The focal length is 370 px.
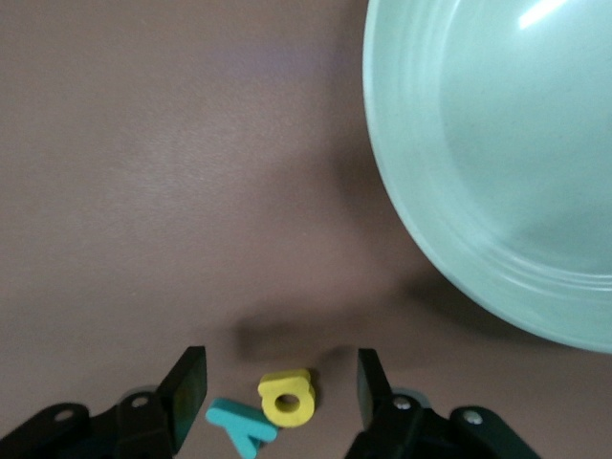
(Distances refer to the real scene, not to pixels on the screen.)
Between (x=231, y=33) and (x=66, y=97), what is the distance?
79 mm

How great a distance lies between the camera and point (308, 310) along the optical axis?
0.17 metres

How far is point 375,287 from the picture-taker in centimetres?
16.3

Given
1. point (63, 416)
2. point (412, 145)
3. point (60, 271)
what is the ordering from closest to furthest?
point (63, 416)
point (412, 145)
point (60, 271)

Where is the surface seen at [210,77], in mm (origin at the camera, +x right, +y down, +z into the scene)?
(-41, -64, 153)

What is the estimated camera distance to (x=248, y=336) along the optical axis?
173 millimetres

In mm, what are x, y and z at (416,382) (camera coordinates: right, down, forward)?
(50, 70, 170)

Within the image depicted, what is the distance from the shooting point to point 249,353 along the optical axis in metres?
0.17

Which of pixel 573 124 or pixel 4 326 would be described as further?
pixel 4 326

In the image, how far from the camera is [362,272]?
16.2 cm

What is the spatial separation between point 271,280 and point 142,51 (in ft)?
0.37

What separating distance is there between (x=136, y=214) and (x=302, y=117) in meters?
0.09

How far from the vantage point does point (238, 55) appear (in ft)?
0.49

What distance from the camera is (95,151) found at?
0.16m

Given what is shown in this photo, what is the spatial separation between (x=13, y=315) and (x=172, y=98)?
0.445 feet

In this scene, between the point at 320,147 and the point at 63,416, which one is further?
the point at 320,147

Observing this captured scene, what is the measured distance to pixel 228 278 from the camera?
16.9cm
